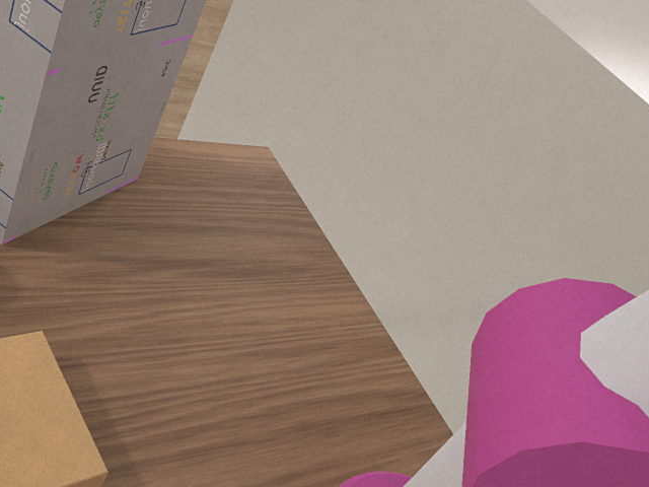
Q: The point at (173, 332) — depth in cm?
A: approx. 53.7 cm
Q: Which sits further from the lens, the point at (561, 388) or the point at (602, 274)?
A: the point at (602, 274)
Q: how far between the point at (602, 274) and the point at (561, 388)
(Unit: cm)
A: approx. 242.4 cm
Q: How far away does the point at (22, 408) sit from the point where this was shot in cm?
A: approx. 40.9 cm
